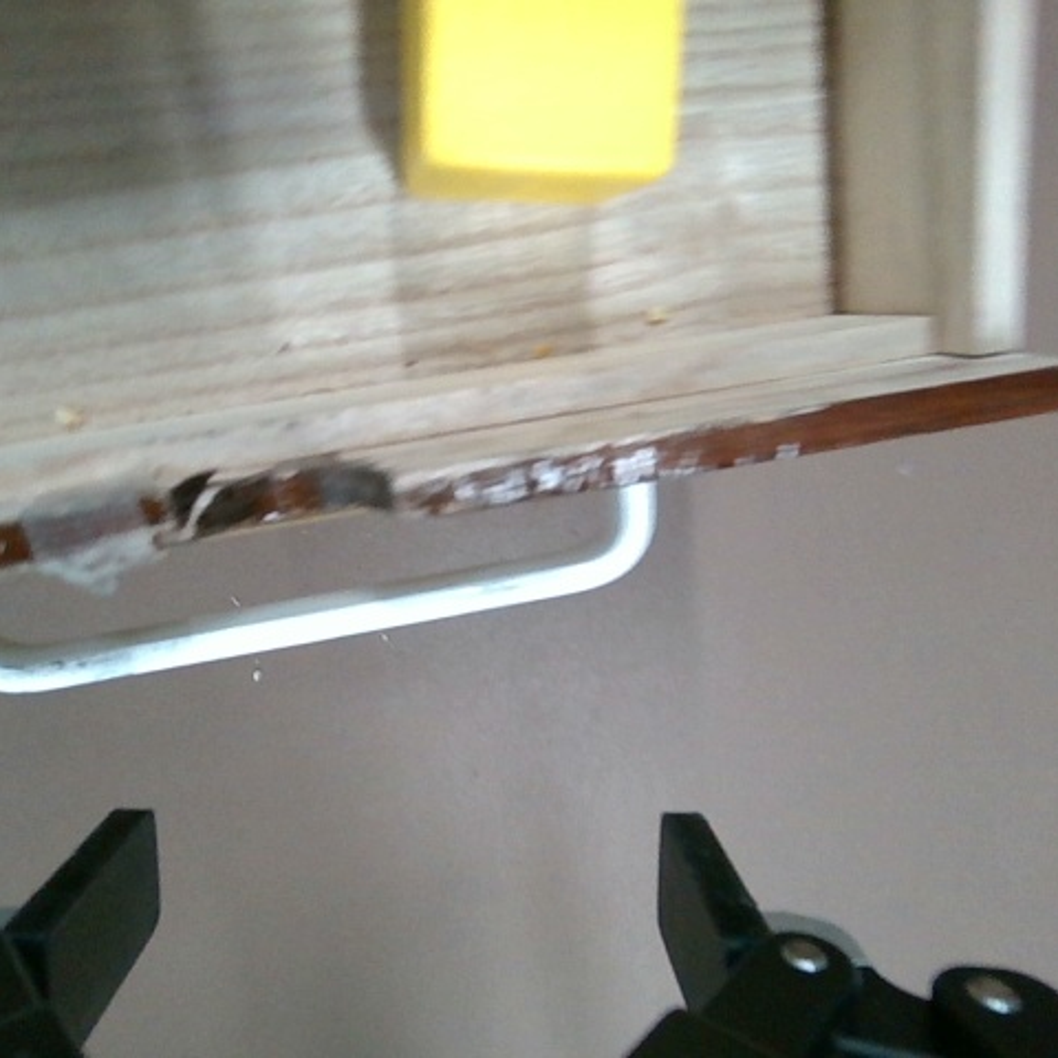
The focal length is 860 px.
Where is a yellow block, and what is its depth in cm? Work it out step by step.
Position in the image: (538, 100)
Edge pixels: (404, 101), (677, 101)
Apparent span = 677 - 404 = 273 px
Actual span ≈ 6.3 cm
Distance = focal length × actual span / apparent span = 860 × 6.3 / 273 = 19.8 cm
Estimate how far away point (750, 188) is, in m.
0.230
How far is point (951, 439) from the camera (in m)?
0.377
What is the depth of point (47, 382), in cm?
21.6
